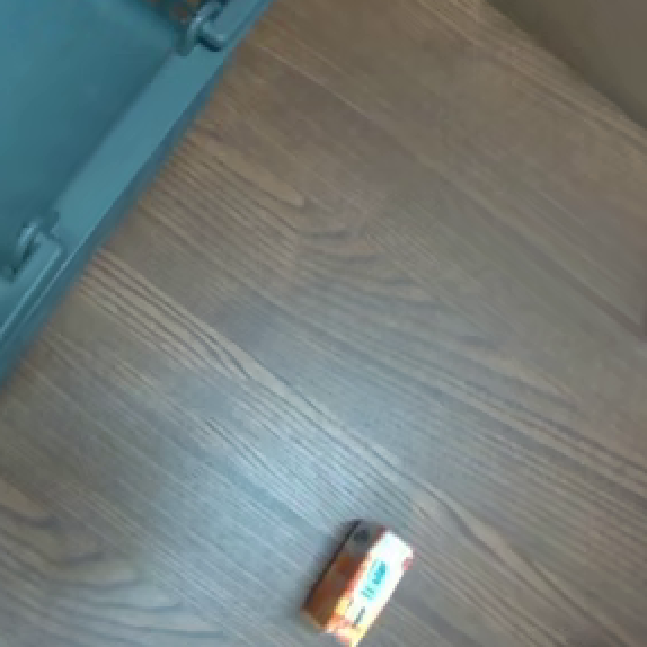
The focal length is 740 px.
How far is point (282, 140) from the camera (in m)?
0.563
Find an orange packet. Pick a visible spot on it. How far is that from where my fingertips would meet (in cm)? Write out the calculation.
Where the fingertips would meet: at (291, 571), depth ≈ 9.5 cm
Orange packet: at (357, 582), depth ≈ 46.4 cm
Forward = object depth - fingertip depth = 46.4 - 9.5 = 36.9 cm
Right of the fingertips ≈ 3.8 cm
Down from the fingertips ≈ 13.8 cm
Total distance = √(forward² + right² + down²) = √(36.9² + 3.8² + 13.8²) = 39.6 cm
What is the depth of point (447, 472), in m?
0.541
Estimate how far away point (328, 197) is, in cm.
56.2
